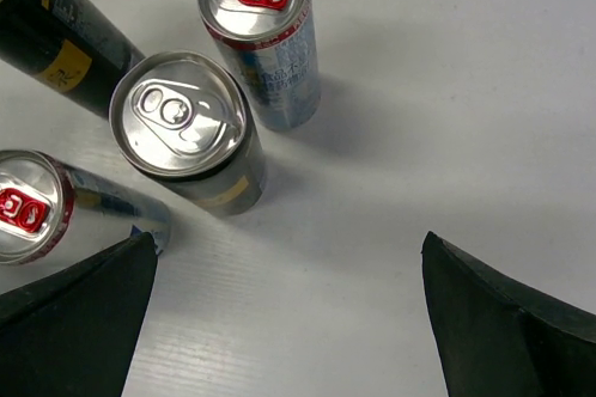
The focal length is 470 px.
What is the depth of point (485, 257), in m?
0.31
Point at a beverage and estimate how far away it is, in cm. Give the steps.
Position in the image: (182, 126)
Endpoints: (164, 184), (228, 73)
Size in pixels = √((228 - 164)² + (184 - 73)²) = 128 px
Real size ≈ 5.1 cm
Distance = focal length × real size / size in pixels = 470 × 5.1 / 128 = 18.7 cm
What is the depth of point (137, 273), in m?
0.14
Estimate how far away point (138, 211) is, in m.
0.28
